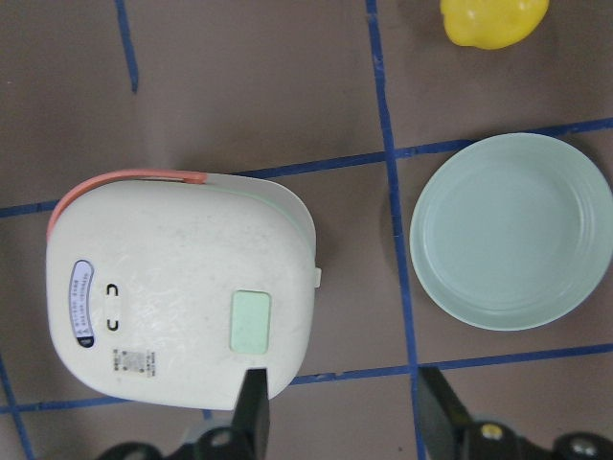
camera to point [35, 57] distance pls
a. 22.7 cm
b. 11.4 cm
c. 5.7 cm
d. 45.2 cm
d
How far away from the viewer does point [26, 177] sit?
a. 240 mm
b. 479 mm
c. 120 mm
b
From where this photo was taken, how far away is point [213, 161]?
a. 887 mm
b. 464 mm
b
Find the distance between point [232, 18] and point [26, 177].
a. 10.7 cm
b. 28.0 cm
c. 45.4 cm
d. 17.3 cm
b
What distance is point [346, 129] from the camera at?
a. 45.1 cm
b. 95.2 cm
a
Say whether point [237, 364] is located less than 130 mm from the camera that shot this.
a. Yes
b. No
b
